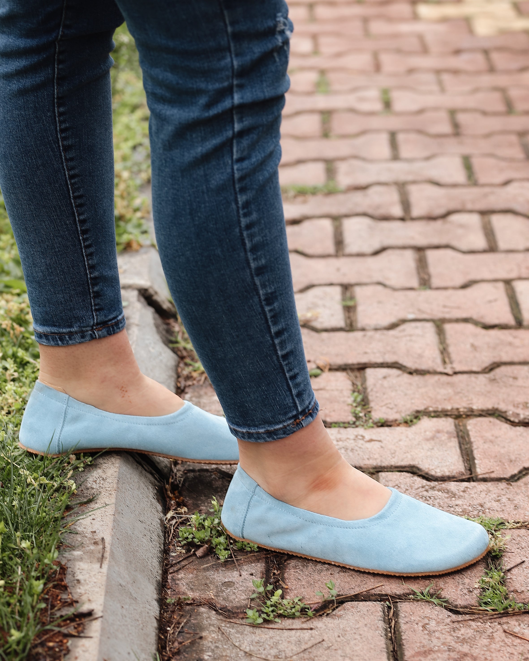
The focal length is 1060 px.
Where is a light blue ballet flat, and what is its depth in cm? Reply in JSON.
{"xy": [360, 539], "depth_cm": 94.9}
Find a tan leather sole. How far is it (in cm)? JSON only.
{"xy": [363, 569], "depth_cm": 95.7}
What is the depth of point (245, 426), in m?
0.904
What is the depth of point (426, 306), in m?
1.374
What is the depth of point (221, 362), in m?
0.878
